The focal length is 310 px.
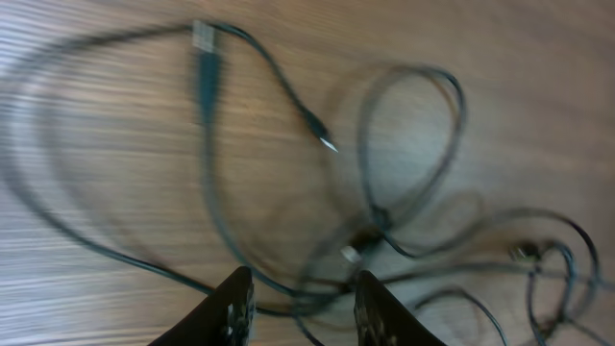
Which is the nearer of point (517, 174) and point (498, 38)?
point (498, 38)

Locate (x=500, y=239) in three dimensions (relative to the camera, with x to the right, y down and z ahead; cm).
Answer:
(17.4, 6.0, 28.0)

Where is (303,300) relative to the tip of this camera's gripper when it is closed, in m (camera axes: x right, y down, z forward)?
(-0.002, 0.054, 0.121)

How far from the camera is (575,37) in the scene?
10.36 inches

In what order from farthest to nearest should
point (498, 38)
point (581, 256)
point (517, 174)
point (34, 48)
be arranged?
point (581, 256)
point (517, 174)
point (498, 38)
point (34, 48)

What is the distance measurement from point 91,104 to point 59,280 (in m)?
0.092

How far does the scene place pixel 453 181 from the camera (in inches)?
9.64

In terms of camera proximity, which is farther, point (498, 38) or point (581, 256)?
point (581, 256)

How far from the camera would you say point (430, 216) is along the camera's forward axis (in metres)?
0.244

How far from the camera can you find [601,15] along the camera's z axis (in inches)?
10.60

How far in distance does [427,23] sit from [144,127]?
18.8 cm

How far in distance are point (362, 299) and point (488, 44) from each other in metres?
0.231

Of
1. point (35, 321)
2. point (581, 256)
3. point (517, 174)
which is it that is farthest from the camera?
point (581, 256)

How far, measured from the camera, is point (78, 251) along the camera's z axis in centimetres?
16.0

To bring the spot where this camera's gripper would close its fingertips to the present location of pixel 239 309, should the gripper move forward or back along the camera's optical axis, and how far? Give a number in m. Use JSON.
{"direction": "back", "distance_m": 0.017}

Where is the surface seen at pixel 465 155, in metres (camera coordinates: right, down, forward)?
(0.124, -0.015, 0.245)

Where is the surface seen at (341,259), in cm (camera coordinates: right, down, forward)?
(2.4, 6.1, 22.1)

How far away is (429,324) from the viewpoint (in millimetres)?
269

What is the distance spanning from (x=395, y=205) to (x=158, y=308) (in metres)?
0.169

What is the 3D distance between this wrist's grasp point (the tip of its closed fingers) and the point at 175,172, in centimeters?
10.9

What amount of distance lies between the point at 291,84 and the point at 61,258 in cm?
15.3

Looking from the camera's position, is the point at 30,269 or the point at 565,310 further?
the point at 565,310

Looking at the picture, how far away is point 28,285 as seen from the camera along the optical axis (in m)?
0.155

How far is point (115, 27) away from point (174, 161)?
0.228 ft

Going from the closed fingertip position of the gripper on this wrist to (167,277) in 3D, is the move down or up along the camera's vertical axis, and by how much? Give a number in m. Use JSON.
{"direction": "down", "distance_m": 0.026}

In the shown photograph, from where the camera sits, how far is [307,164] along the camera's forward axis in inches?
7.75

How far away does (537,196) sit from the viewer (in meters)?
0.288
